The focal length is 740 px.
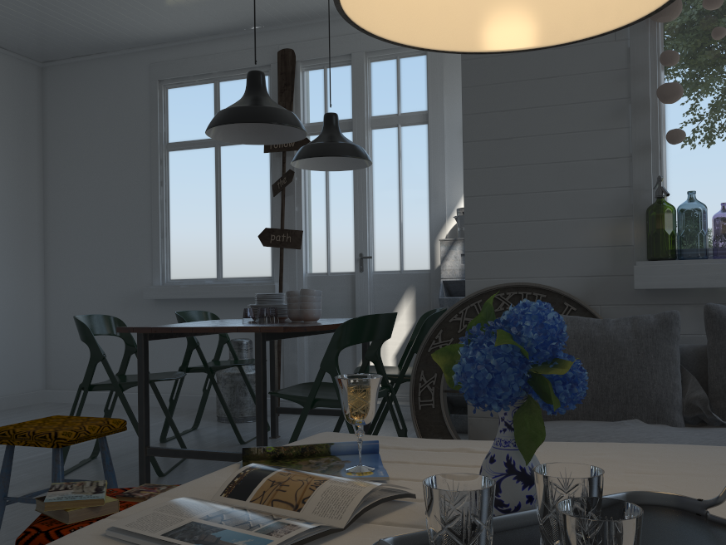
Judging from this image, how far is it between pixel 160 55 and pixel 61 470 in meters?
5.56

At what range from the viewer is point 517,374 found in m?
1.11

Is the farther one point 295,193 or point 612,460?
point 295,193

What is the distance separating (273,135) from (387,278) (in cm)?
206

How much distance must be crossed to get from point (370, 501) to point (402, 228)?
18.1 ft

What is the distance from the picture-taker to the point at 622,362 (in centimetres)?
304

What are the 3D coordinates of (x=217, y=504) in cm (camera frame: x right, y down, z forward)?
(-24, 38, 121)

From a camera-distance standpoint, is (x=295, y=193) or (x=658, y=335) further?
(x=295, y=193)

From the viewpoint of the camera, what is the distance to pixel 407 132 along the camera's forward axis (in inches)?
262

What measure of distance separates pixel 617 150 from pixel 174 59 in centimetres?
521

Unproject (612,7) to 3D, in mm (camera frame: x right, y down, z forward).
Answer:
(486, -516, 1433)

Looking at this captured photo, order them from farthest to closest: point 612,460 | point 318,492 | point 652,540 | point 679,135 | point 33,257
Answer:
point 33,257 → point 679,135 → point 612,460 → point 318,492 → point 652,540

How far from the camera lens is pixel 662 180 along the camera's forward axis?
353 centimetres

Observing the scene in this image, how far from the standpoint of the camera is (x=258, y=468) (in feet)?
4.46

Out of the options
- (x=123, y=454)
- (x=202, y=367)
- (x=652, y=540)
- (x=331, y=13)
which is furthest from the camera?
(x=331, y=13)

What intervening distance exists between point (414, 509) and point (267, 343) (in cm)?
589

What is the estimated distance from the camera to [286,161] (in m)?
7.01

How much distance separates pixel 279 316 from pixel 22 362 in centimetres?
419

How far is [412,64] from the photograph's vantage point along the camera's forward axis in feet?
21.8

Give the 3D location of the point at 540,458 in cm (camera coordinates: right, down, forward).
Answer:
(40, 41, 162)

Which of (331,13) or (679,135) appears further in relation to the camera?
(331,13)

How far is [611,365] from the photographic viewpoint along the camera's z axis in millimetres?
3049

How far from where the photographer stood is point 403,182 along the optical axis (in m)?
6.66
